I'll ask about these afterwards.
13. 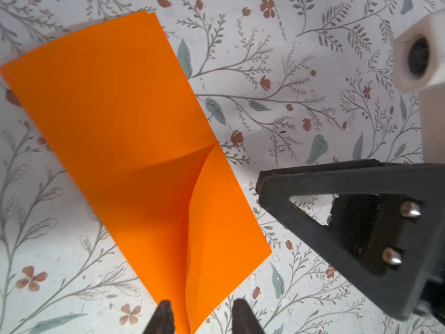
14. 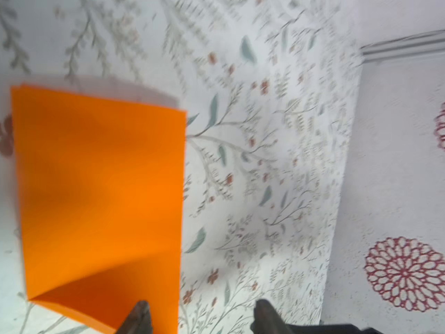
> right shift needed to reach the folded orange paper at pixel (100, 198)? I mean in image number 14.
Nope.
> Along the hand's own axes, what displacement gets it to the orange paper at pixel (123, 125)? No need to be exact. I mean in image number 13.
5 cm left, 5 cm up, 9 cm forward.
